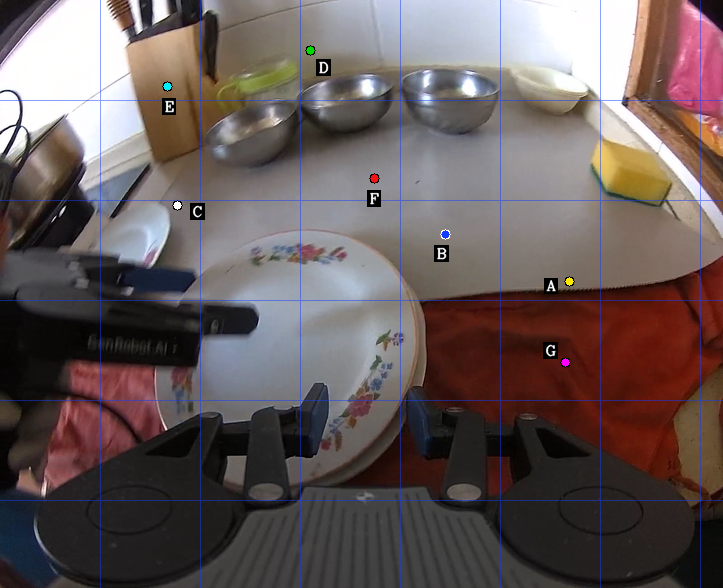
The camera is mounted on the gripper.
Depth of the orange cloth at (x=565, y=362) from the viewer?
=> 0.182 m.
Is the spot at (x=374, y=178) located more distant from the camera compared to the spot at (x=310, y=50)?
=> No.
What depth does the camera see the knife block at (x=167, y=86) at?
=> 0.331 m.
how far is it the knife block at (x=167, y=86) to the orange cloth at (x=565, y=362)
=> 0.554 m.
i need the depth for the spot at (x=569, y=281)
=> 0.209 m.
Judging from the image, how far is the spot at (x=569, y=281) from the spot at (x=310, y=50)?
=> 0.471 m.
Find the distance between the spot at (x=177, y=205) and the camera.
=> 0.346 m.
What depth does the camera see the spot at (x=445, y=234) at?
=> 0.251 m.
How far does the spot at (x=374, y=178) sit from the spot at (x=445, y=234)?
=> 0.102 m.
